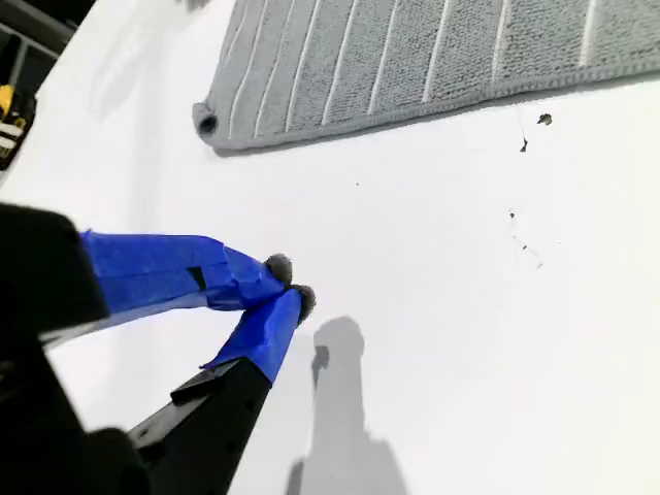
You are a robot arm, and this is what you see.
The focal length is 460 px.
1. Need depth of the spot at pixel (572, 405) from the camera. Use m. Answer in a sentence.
Along the camera's viewing axis, the spot at pixel (572, 405) is 0.100 meters out.
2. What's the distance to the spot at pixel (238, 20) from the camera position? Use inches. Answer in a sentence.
The z-distance from the camera to the spot at pixel (238, 20) is 10.1 inches.
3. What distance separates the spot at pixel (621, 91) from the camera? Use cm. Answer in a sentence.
The spot at pixel (621, 91) is at a depth of 10.9 centimeters.
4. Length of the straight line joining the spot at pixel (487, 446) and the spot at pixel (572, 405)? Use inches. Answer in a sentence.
The 3D distance between the spot at pixel (487, 446) and the spot at pixel (572, 405) comes to 0.9 inches.
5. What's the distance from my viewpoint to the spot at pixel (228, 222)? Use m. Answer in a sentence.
The estimated depth of the spot at pixel (228, 222) from the camera is 0.209 meters.
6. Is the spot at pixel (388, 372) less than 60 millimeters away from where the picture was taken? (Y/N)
N
